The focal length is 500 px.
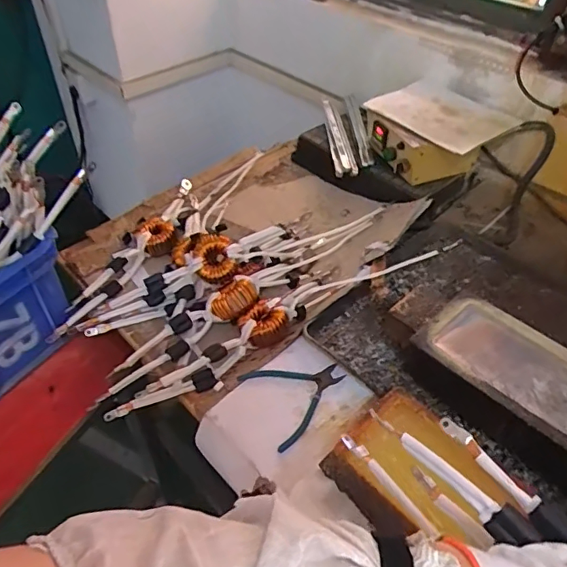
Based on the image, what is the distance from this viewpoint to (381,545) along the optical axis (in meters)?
0.329

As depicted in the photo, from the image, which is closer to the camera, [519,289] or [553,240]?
[519,289]

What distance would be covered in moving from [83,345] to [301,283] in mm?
386

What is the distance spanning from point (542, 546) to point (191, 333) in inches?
21.57

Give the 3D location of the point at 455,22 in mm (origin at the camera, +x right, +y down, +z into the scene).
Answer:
(382, -582, 1103)

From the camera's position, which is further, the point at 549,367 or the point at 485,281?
the point at 485,281

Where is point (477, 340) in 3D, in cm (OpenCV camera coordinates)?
(26.4, 7.7, 67.4)

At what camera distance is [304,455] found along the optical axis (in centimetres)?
64.0

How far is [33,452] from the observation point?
2.394ft

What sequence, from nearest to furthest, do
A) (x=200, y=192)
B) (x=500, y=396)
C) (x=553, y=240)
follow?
1. (x=500, y=396)
2. (x=553, y=240)
3. (x=200, y=192)

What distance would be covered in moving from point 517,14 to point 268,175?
641 millimetres

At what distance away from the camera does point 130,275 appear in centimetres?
89.8

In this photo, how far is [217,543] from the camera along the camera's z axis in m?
0.311

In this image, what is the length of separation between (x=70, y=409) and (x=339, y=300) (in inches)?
18.12

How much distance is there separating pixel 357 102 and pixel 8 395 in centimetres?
96.6

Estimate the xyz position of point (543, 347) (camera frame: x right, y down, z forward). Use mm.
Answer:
(352, 86, 671)

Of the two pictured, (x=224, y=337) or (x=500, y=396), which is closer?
(x=500, y=396)

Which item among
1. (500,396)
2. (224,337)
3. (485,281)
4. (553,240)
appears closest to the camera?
(500,396)

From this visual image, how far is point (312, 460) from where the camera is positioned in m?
0.636

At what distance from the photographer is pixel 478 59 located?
102.3cm

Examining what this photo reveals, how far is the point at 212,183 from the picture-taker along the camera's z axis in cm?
110.6

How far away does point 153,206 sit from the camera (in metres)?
1.046

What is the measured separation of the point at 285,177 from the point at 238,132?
0.603 m
